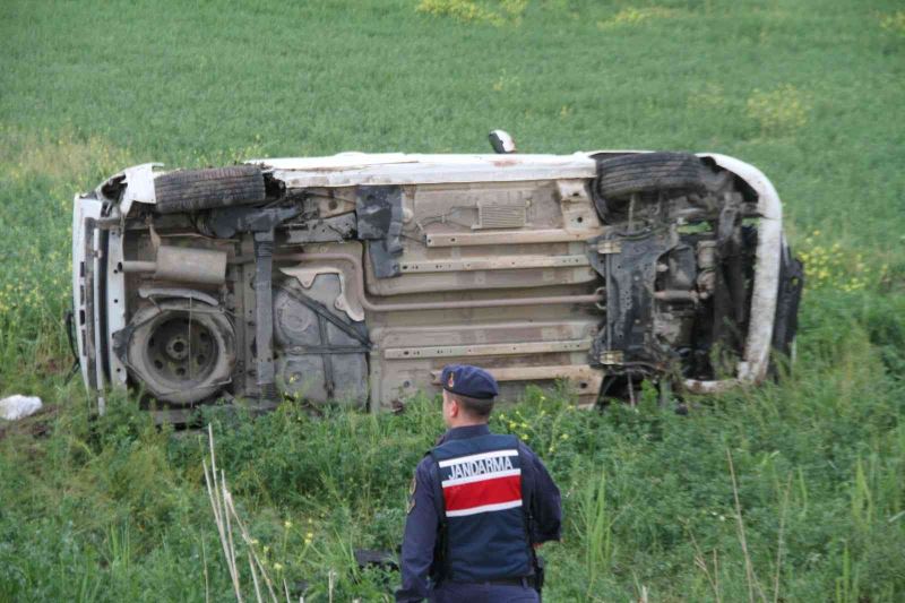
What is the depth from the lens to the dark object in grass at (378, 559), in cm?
1293.7
